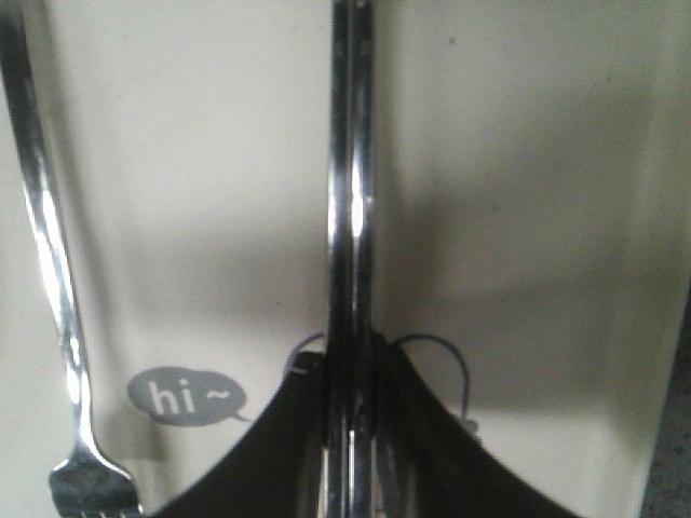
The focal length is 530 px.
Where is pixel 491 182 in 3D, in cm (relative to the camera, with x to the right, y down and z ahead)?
(3.3, -1.4, 11.8)

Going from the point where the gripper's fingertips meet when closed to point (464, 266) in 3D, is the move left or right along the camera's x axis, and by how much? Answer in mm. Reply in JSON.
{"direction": "right", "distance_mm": 26}

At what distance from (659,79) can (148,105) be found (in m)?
0.108

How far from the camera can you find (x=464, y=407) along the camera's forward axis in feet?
0.445

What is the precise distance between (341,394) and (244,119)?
2.65 inches

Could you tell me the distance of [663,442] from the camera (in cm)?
13.5

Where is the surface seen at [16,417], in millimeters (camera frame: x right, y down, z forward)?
(-91, 48, 150)

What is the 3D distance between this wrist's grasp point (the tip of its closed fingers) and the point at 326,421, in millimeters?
10

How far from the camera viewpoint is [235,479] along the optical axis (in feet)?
0.228

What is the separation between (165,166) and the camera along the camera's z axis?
0.407ft

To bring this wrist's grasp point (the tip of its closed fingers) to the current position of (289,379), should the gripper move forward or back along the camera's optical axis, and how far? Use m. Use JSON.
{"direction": "back", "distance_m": 0.018}

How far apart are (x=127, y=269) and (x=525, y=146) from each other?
98mm

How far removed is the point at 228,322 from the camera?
135mm

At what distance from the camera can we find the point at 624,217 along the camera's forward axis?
0.117 m

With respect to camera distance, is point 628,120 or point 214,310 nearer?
point 628,120

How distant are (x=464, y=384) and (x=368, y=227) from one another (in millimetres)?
48

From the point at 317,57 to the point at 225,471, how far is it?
0.271ft

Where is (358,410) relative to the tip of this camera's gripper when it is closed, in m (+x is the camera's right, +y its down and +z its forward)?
(0.001, 0.007, 0.008)

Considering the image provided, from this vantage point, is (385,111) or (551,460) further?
(551,460)

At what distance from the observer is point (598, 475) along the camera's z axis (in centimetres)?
13.7

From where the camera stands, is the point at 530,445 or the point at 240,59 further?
the point at 530,445

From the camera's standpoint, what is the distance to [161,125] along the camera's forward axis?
4.78 inches

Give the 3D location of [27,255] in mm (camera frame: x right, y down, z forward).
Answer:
(-79, 2, 134)

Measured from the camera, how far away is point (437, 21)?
0.358 feet

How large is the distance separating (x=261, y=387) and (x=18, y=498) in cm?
8.6
